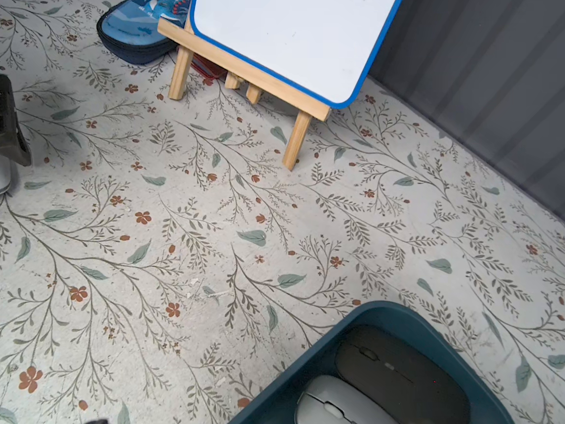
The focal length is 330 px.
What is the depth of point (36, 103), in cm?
40.9
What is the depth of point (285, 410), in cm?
28.7
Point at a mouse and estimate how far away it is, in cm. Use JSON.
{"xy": [381, 366], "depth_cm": 27.3}
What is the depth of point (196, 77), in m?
0.48
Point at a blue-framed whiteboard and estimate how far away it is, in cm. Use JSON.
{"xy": [303, 20], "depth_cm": 33.2}
